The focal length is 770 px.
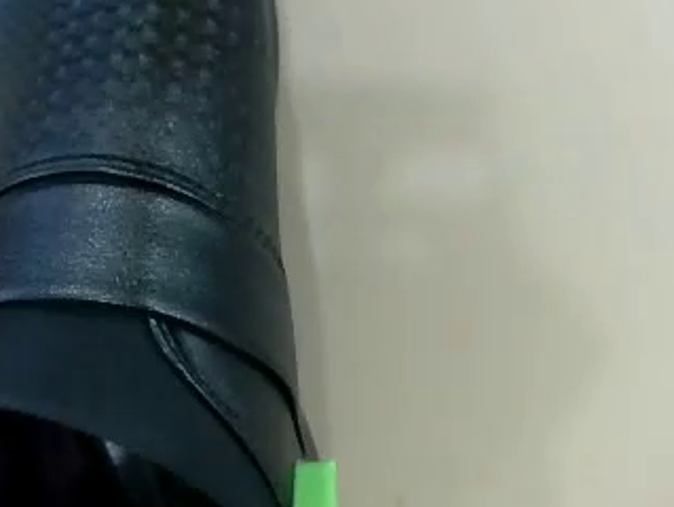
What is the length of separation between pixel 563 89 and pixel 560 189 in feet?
0.105

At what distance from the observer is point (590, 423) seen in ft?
0.832

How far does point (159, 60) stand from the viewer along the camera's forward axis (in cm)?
13.8

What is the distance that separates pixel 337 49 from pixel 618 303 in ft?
0.407

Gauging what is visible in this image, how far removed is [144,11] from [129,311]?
0.062m

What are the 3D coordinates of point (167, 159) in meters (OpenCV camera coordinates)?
(-0.029, -0.017, 0.131)

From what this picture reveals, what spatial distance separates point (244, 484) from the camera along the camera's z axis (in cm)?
11.9

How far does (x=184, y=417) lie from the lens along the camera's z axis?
4.52 inches

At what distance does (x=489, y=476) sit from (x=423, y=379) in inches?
1.71

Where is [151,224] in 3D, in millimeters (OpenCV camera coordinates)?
(-30, -5, 124)

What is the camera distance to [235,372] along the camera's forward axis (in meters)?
0.124

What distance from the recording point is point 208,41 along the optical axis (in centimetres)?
14.4

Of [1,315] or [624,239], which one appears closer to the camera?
[1,315]

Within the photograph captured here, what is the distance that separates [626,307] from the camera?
9.79 inches

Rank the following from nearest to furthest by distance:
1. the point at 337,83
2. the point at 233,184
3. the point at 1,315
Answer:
the point at 1,315, the point at 233,184, the point at 337,83

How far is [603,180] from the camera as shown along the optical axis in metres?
0.242

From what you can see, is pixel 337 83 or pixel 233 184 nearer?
pixel 233 184

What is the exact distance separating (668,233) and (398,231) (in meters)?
0.095

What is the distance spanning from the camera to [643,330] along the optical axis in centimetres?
25.0

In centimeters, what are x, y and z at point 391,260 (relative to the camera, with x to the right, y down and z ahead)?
(1.7, 0.2, 24.0)

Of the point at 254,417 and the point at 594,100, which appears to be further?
the point at 594,100

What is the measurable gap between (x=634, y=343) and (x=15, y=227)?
8.13 inches

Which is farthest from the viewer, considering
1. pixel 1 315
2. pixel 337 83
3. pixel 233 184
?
pixel 337 83
